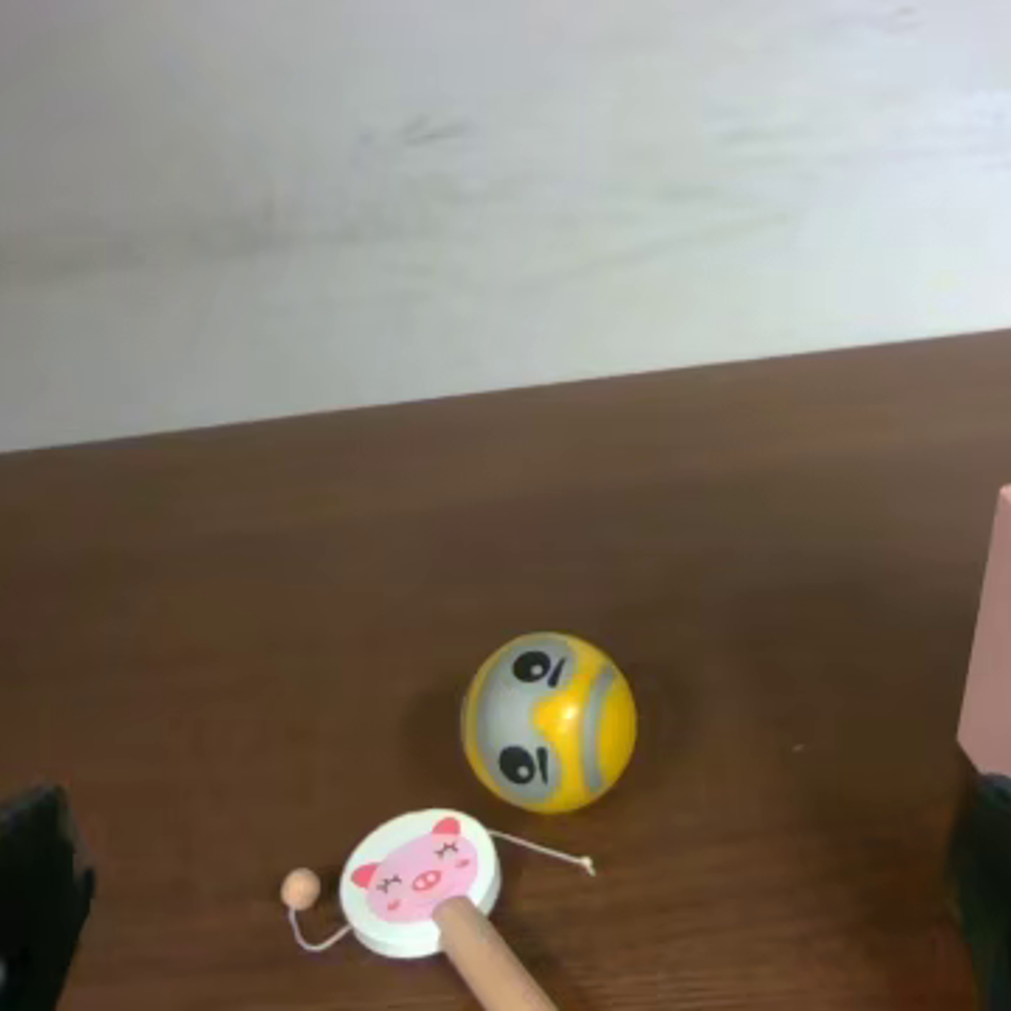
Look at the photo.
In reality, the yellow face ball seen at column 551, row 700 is 5.6 centimeters wide.
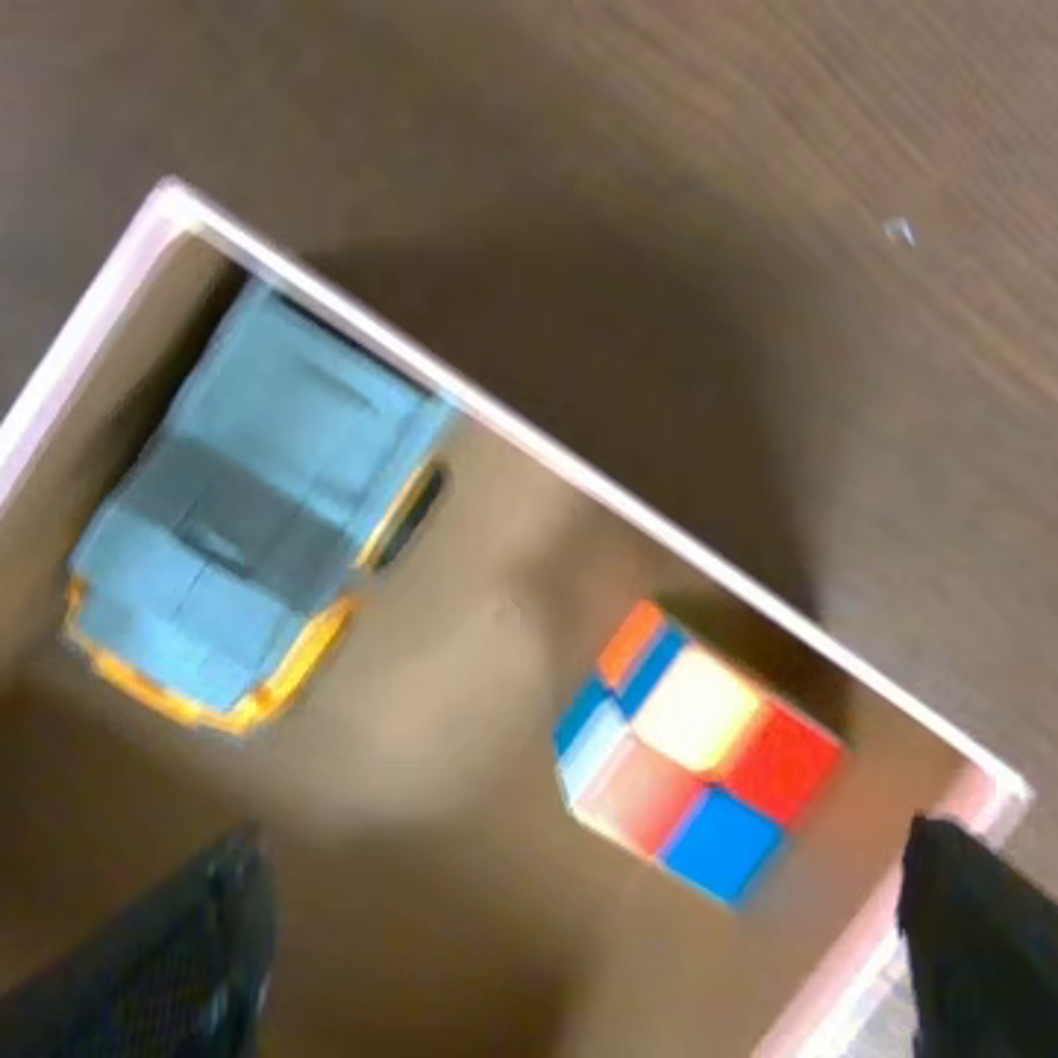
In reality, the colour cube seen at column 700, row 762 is 6.5 centimeters wide.
